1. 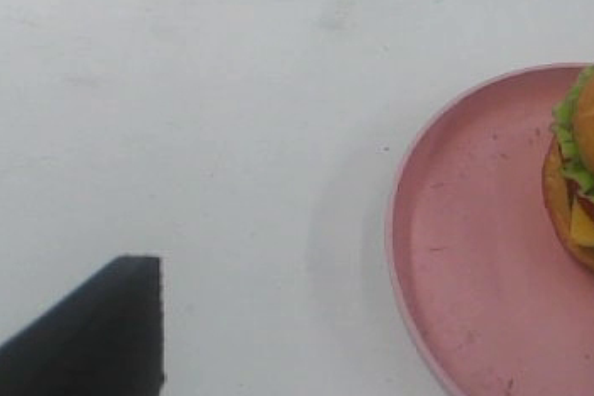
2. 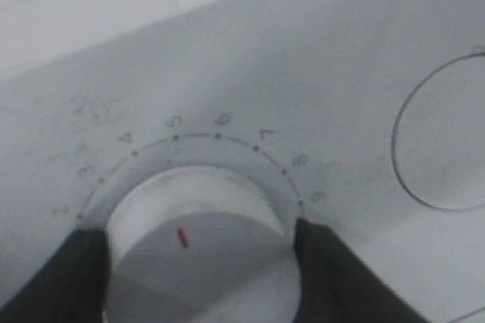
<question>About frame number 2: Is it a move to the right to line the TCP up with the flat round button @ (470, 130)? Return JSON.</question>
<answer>{"answer": true}</answer>
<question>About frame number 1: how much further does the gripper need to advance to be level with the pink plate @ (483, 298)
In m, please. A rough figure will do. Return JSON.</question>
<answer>{"answer_m": 0.22}</answer>
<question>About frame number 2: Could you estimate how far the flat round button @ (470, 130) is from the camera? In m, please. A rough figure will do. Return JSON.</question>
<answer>{"answer_m": 0.13}</answer>
